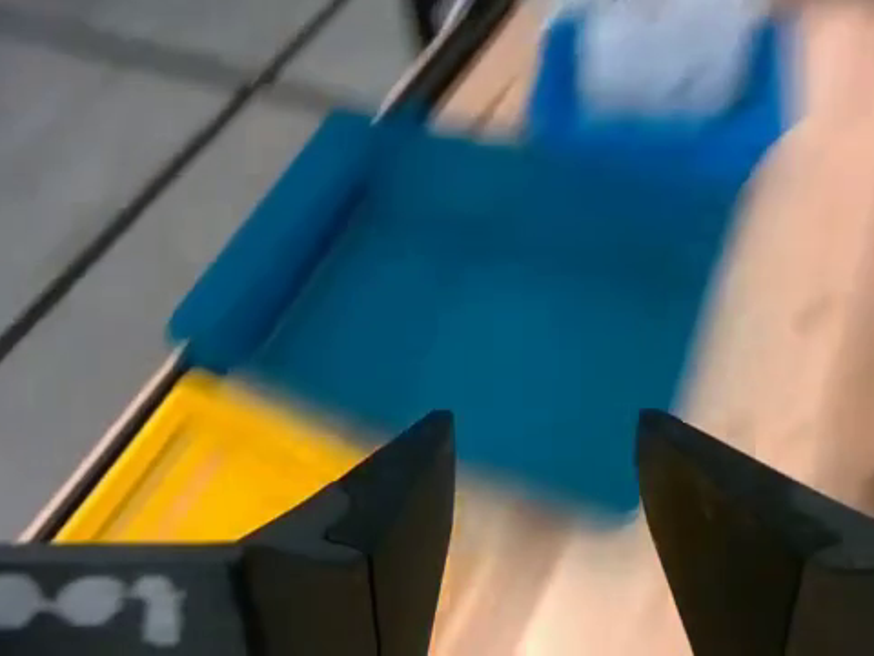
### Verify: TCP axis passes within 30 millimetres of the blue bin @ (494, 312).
no

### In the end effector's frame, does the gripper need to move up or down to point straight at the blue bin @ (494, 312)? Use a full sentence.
In the gripper frame, pointing straight at the blue bin @ (494, 312) requires the gripper to move down.

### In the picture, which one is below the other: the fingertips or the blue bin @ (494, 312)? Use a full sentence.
In the picture, the fingertips are below the blue bin @ (494, 312).

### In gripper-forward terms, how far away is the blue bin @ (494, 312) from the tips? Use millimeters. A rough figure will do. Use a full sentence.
To be level with the blue bin @ (494, 312), the gripper must still advance 232 millimetres.

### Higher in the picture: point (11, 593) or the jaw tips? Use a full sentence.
In the picture, the jaw tips appear higher than point (11, 593).

